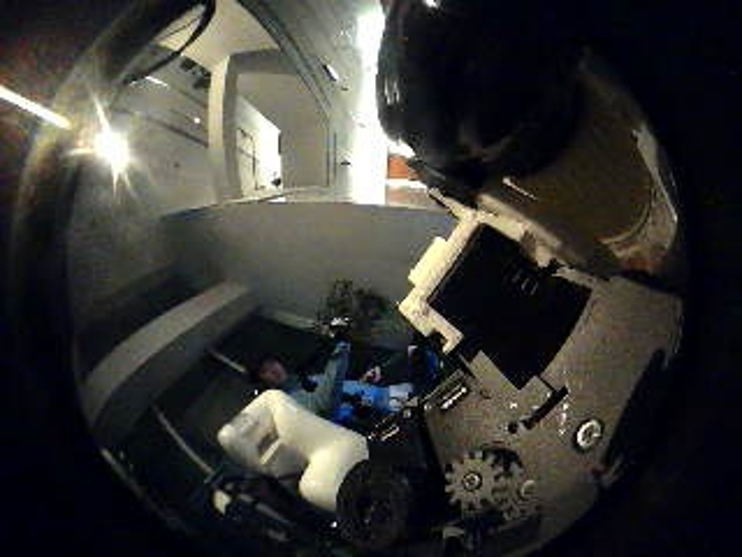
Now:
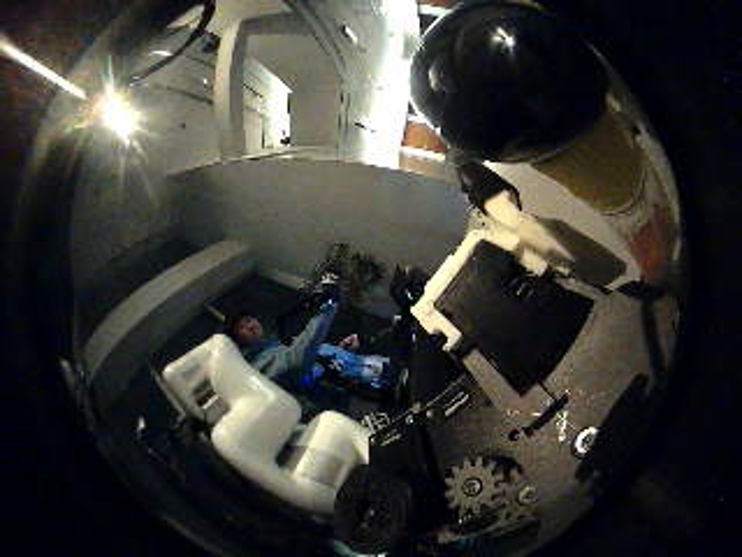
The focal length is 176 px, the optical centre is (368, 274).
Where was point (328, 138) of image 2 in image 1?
[317, 177]
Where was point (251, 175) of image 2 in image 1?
[248, 215]
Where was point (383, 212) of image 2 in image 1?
[381, 247]
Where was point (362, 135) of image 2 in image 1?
[349, 173]
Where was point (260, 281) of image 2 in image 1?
[261, 322]
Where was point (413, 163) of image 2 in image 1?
[399, 195]
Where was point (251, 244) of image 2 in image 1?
[251, 286]
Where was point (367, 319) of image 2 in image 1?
[373, 351]
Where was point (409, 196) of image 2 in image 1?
[404, 229]
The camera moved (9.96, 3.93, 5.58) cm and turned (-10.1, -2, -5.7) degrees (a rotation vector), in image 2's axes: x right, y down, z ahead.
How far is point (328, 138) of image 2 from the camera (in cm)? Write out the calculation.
Same point in image 1: (317, 177)
Lens distortion: too large to triangulate
Estimated depth ≈ 329.2 cm
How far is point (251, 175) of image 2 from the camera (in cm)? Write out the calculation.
Same point in image 1: (248, 215)
Lens distortion: too large to triangulate
Estimated depth ≈ 201.8 cm
